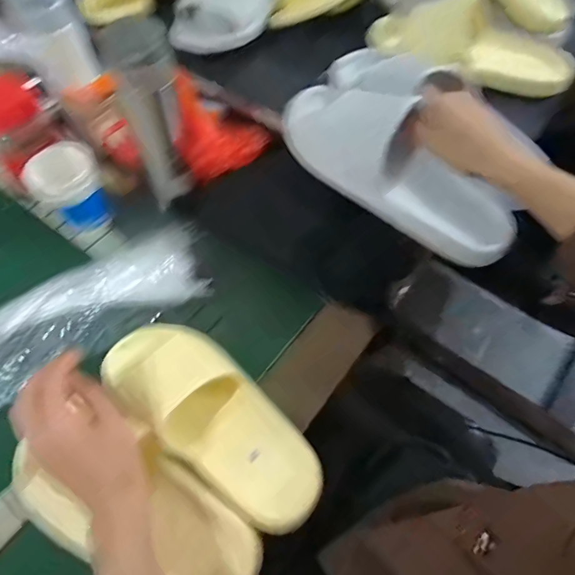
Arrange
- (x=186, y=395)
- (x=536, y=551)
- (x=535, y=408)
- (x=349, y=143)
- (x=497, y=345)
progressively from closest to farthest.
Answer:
(x=536, y=551), (x=186, y=395), (x=349, y=143), (x=535, y=408), (x=497, y=345)

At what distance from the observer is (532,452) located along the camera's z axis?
1074 mm

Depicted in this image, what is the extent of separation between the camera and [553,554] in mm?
265

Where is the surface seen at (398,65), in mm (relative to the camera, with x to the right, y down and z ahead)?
(134, -269, 504)

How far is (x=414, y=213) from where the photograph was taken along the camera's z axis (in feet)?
1.42

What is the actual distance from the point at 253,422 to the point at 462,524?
0.647ft

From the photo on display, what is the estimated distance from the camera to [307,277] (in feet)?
1.68

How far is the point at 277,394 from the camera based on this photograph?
0.46m

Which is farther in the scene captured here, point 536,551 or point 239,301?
point 239,301

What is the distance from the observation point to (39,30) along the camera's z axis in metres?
0.52

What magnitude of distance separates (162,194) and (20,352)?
249mm

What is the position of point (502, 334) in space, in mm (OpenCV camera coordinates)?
(699, 151, 1353)

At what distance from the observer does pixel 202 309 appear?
20.91 inches

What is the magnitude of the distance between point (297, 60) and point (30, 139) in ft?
1.31

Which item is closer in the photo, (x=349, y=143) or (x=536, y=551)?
(x=536, y=551)

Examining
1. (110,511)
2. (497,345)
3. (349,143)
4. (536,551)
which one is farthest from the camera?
(497,345)

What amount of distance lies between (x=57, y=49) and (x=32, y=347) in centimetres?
38.0

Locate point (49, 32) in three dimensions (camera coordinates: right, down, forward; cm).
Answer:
(-29.7, -31.8, 52.0)

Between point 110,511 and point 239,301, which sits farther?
point 239,301

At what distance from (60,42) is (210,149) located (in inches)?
9.46

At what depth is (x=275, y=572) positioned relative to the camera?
17.94 inches

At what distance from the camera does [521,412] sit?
1.11 meters

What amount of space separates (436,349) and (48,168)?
103.7 cm
